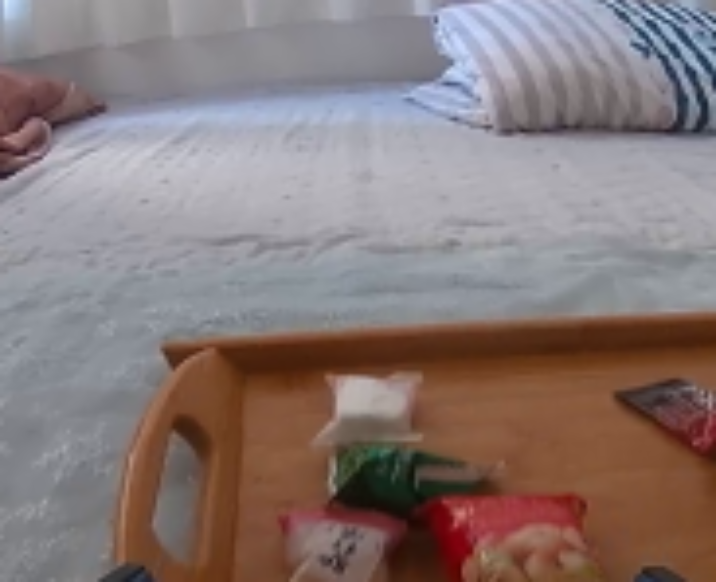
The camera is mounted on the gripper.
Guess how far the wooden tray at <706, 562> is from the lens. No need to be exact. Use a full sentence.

The range from the camera to the wooden tray at <706, 562> is 24 cm.

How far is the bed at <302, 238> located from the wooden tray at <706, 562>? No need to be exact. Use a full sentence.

A straight line from the bed at <302, 238> to the wooden tray at <706, 562> would be 43 cm long.

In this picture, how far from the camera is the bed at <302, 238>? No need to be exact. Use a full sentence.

The picture puts the bed at <302, 238> at a depth of 61 cm.

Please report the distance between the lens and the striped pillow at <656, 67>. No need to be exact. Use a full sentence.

Along the camera's viewing axis, the striped pillow at <656, 67> is 112 cm out.

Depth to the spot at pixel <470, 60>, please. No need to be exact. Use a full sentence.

The camera is separated from the spot at pixel <470, 60> by 113 cm.

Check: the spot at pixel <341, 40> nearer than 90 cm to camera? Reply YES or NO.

NO

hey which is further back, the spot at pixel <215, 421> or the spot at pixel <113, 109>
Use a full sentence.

Of the two, the spot at pixel <215, 421> and the spot at pixel <113, 109>, the farther is the spot at pixel <113, 109>.

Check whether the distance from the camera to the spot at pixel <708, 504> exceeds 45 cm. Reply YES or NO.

NO

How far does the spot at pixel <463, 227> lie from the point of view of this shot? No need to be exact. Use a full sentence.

Along the camera's viewing axis, the spot at pixel <463, 227> is 63 cm out.

